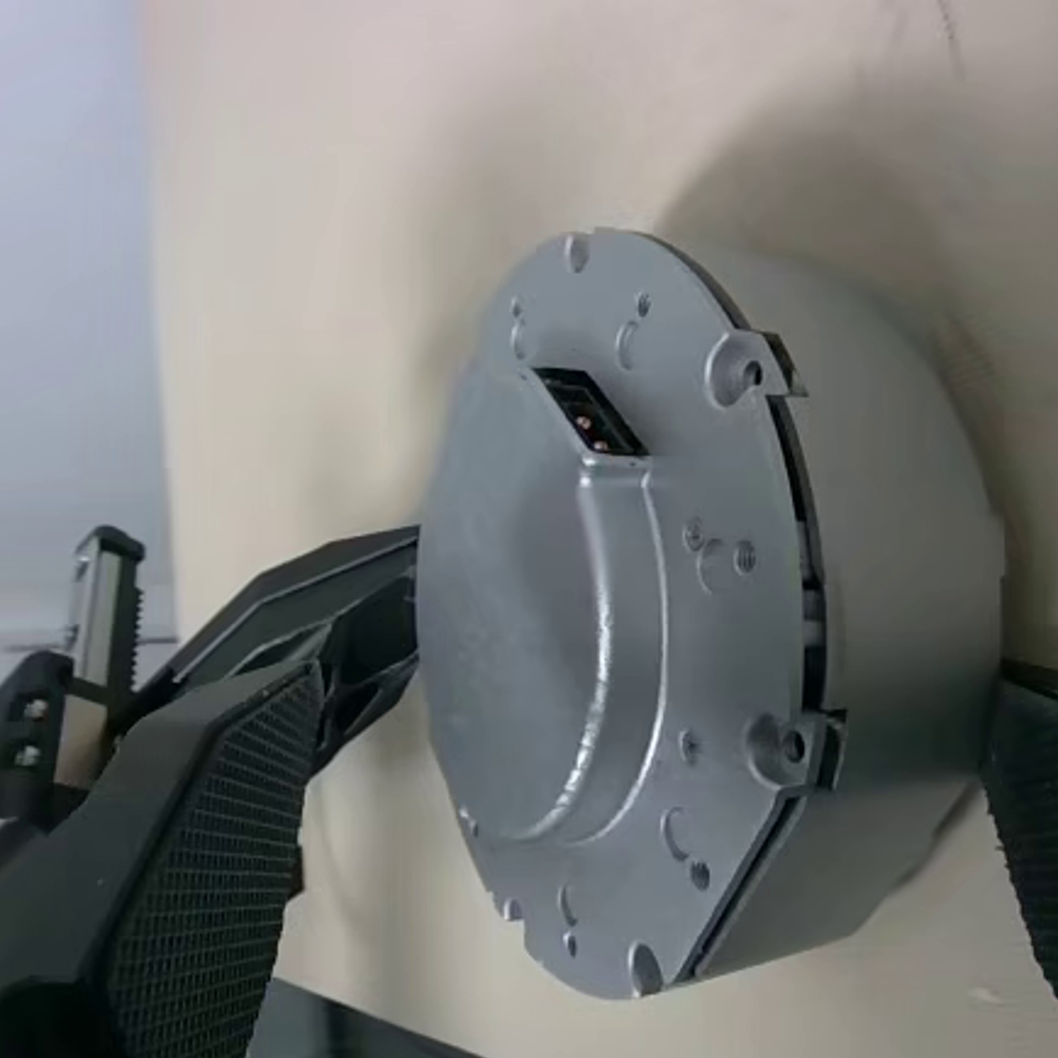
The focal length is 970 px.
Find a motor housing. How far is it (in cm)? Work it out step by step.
Location: (900, 588)
Edge pixels: (710, 274), (710, 976)
Apparent size = 976 − 274 = 702 px
Physical size ≈ 6.5 cm
Distance from the camera = focal length × physical size / apparent size = 970 × 6.5 / 702 = 9.0 cm
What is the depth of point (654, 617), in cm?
9.5
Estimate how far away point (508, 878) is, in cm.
12.3
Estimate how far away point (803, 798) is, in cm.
8.1
